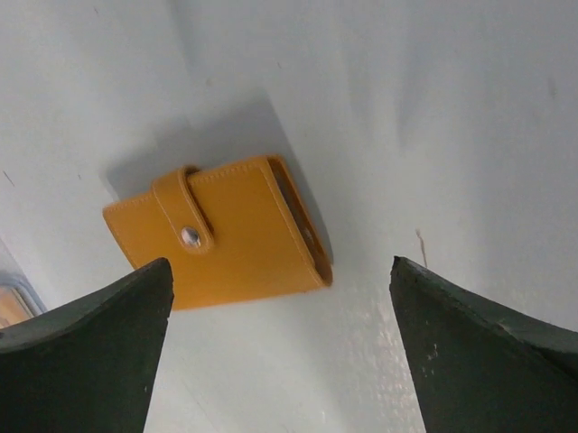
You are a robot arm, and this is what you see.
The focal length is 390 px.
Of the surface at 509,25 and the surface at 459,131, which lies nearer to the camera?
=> The surface at 509,25.
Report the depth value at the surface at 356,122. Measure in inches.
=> About 6.3 in.
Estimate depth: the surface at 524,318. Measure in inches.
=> About 3.4 in.
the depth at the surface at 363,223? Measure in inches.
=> About 7.2 in.
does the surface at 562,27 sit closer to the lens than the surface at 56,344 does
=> No.
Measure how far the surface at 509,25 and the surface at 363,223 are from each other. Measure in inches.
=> About 3.7 in.
